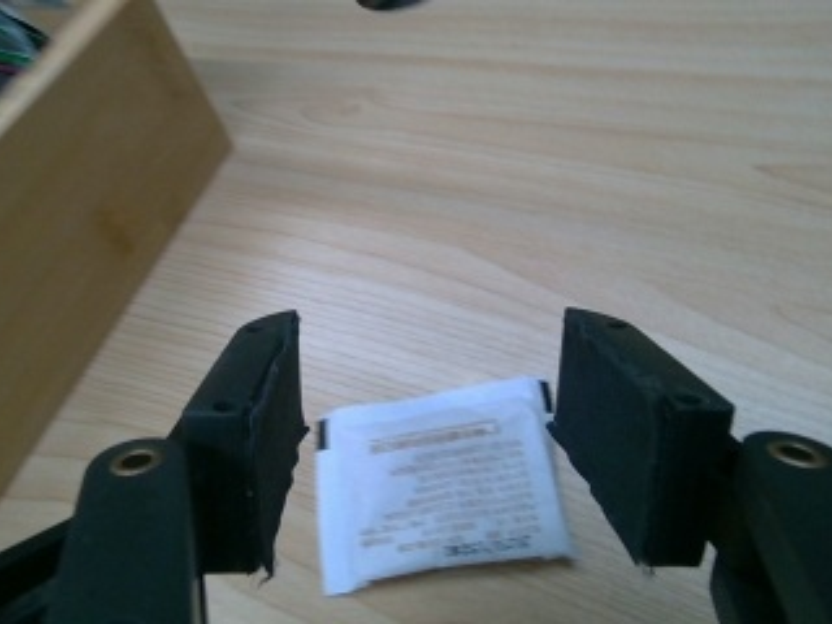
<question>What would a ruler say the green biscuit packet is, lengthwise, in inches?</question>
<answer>not found</answer>
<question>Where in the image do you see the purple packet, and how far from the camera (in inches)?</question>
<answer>not found</answer>
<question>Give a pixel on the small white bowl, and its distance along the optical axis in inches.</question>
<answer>not visible</answer>
<question>Give the pixel coordinates of a packet.</question>
<answer>column 438, row 479</answer>
